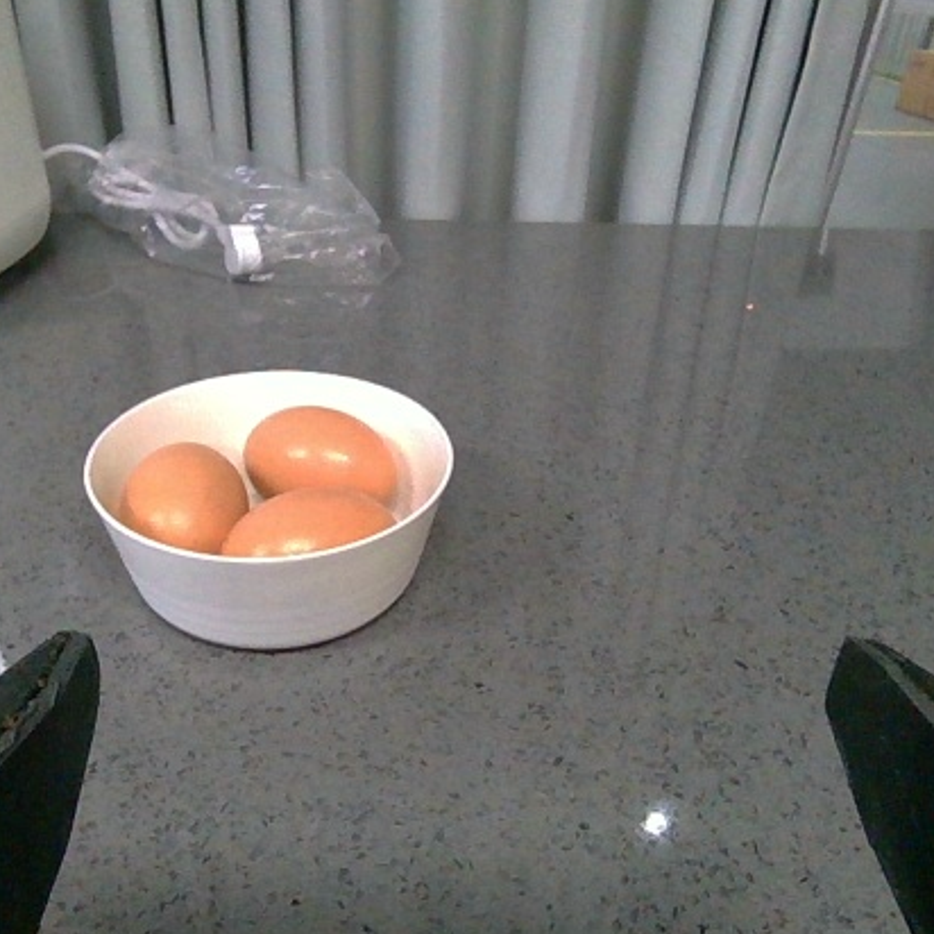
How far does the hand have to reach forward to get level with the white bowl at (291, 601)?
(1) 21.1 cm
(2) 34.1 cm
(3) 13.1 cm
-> (3)
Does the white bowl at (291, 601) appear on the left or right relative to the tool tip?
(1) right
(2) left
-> (2)
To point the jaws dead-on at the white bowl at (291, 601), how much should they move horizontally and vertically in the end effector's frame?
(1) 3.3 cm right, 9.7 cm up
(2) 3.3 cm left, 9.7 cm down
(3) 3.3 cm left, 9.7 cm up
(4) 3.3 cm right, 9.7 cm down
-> (2)
